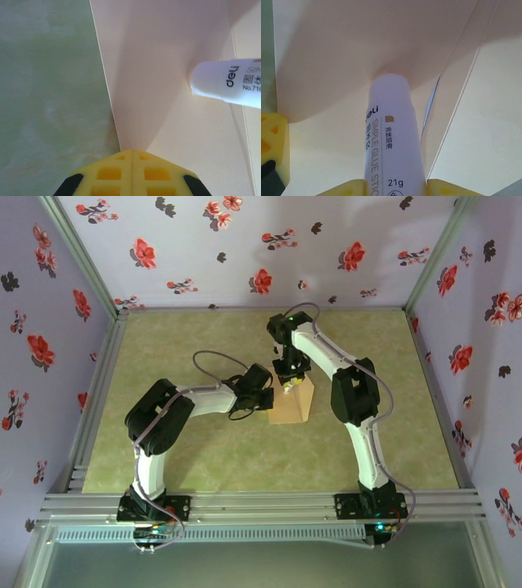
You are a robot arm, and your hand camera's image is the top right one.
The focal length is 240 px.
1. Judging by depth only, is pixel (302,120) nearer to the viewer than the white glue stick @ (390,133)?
No
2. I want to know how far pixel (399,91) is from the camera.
Pixel (399,91) sits about 11.9 centimetres away.
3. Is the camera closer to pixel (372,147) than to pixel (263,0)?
Yes
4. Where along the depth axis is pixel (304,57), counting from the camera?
That's 13.3 centimetres.
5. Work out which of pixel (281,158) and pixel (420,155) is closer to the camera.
Pixel (420,155), it seems.
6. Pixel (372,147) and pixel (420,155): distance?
About 2.0 centimetres apart.
